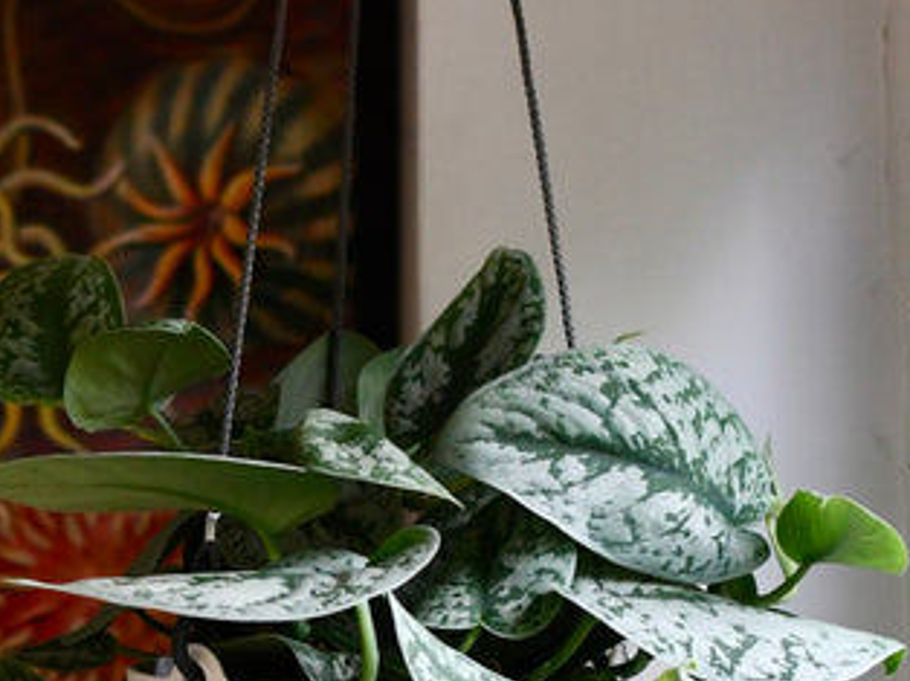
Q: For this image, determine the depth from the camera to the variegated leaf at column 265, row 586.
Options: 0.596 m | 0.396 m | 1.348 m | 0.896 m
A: 0.896 m
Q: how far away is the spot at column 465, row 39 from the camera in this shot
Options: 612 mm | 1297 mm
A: 1297 mm
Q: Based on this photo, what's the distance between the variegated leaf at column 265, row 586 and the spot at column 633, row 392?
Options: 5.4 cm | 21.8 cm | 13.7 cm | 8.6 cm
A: 13.7 cm
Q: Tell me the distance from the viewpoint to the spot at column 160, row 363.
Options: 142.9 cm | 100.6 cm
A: 100.6 cm
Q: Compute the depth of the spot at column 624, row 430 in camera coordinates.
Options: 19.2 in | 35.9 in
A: 35.9 in
